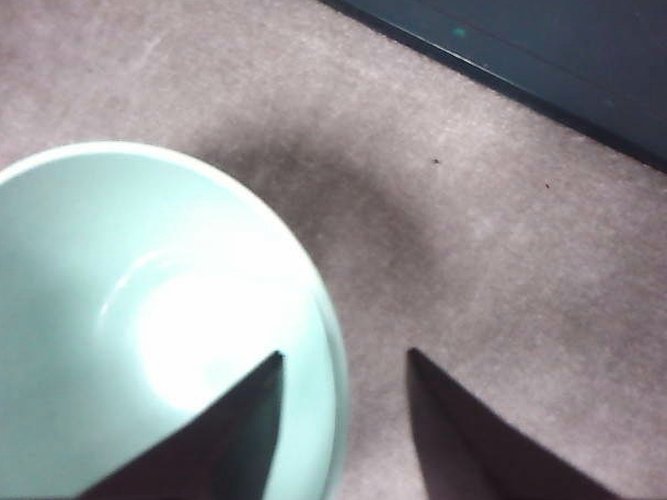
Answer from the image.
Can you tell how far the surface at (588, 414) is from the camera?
14.5 centimetres
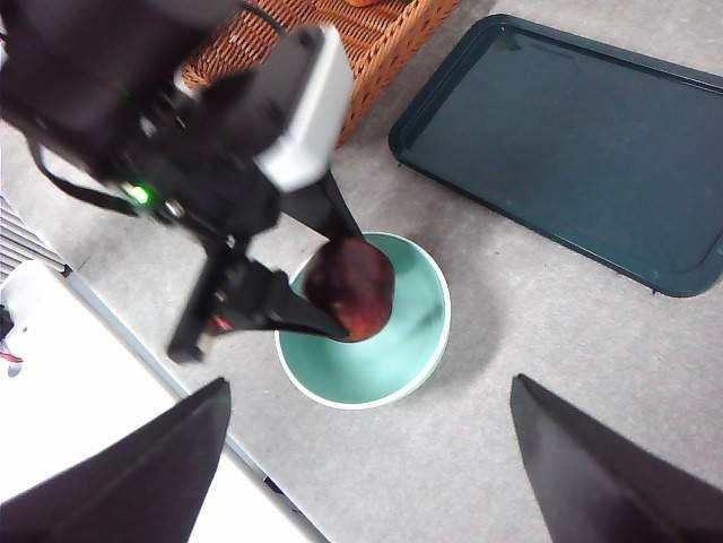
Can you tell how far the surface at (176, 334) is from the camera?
23.0 centimetres
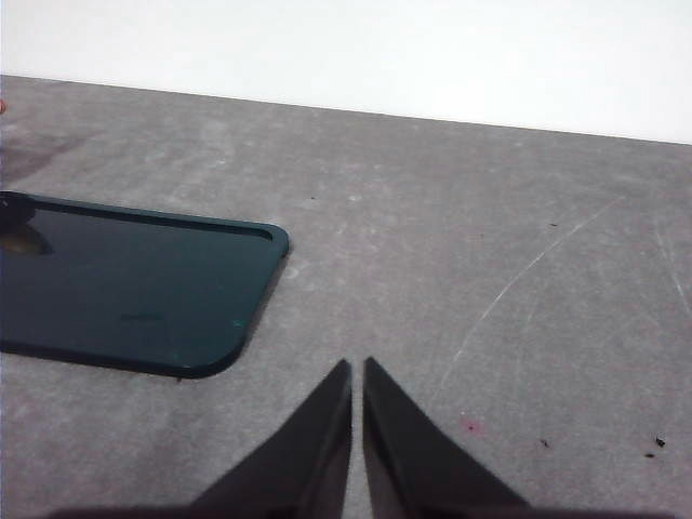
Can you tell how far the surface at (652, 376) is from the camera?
29.2 centimetres
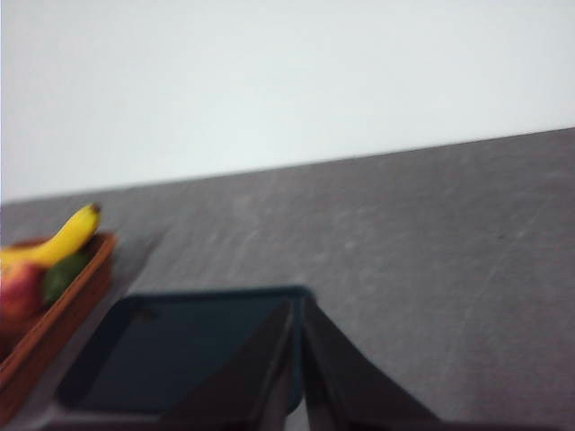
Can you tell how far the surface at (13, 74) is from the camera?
77.5 centimetres
